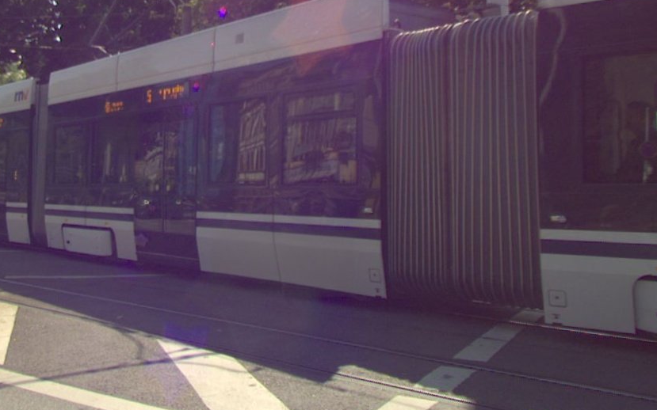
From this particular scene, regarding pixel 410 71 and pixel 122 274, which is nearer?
pixel 410 71

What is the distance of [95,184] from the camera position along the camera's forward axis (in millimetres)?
13628

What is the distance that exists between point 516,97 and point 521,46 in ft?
1.54

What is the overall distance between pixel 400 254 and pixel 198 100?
4223 millimetres

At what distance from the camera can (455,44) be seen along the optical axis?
27.4 ft

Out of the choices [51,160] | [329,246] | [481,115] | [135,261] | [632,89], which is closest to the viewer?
[632,89]

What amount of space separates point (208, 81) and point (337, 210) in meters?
3.01

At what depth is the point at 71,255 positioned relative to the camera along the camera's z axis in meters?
14.2

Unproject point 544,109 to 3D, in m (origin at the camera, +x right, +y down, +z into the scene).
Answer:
(1.90, -0.85, 7.72)

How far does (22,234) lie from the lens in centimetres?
1560

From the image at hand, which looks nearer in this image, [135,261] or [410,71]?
[410,71]

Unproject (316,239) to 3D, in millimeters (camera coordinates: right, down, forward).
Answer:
(-171, 391, 9554)

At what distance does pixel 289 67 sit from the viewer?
9838mm

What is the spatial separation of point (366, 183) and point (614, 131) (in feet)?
9.01

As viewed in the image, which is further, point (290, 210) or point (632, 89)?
point (290, 210)

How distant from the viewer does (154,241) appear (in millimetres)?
12030

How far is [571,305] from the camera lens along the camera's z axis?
303 inches

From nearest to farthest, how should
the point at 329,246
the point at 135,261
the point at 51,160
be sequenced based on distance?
1. the point at 329,246
2. the point at 135,261
3. the point at 51,160

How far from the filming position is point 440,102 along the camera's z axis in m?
8.50

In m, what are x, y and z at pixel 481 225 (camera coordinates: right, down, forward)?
(1.43, 0.19, 8.23)

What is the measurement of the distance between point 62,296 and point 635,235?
22.8 feet

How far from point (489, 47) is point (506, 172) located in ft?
3.92

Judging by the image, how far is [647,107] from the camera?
23.3ft
